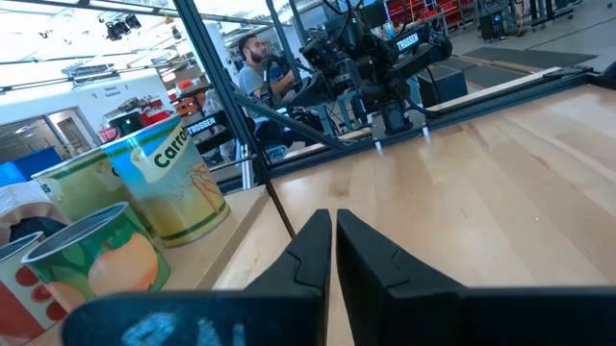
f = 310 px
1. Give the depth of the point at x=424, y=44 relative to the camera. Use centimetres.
About 75.3 centimetres
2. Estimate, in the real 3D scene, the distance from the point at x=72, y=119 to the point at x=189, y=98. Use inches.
About 64.3 inches
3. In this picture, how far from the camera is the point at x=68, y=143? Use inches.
About 171.3 inches
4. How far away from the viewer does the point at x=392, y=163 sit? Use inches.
About 24.4 inches
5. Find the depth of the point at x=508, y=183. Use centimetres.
About 41.8 centimetres
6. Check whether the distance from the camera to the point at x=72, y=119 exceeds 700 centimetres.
Nope
